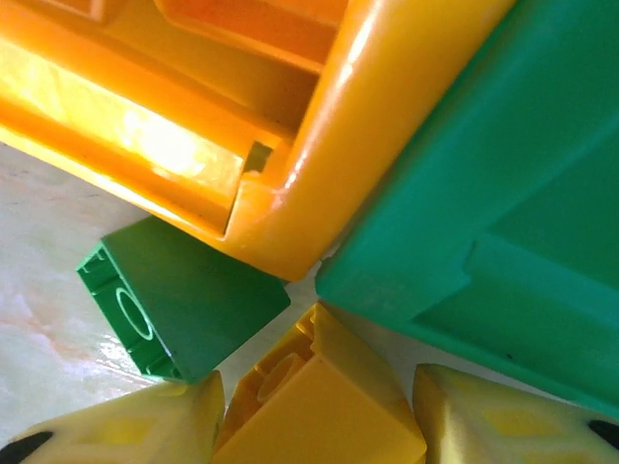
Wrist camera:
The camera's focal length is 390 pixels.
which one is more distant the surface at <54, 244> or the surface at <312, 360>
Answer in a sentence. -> The surface at <54, 244> sits farther back.
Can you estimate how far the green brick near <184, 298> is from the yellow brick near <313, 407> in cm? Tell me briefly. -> Just about 3.2cm.
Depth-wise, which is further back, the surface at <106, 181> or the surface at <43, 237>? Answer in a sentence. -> The surface at <43, 237>, it's more distant.
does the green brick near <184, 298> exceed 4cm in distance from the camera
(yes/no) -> Yes.
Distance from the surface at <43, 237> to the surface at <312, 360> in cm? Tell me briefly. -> Roughly 8.0cm.
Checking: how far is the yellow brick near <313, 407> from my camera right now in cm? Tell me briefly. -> Roughly 6.7cm from the viewpoint.
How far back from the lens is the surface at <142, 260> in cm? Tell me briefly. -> 7.5cm, roughly.
